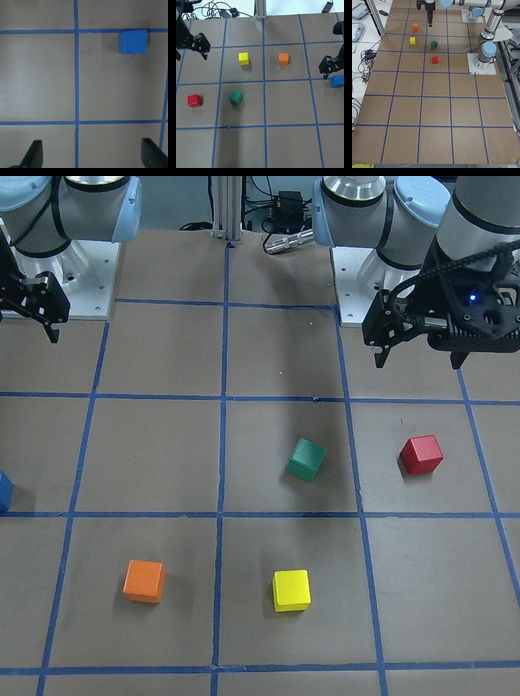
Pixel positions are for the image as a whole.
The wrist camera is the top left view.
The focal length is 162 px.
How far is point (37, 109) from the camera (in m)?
0.435
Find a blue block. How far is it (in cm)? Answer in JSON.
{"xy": [132, 41], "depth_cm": 35.4}
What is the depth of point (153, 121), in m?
0.449
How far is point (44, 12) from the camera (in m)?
0.385
